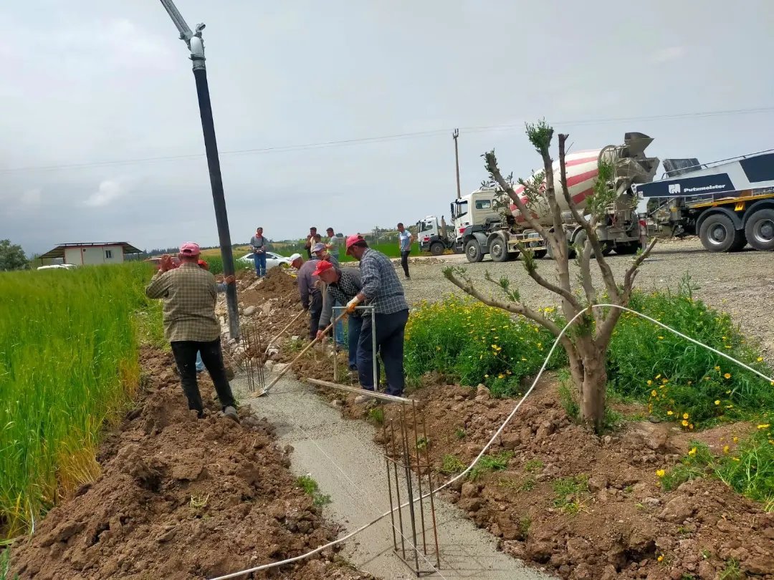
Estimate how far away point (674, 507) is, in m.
2.81
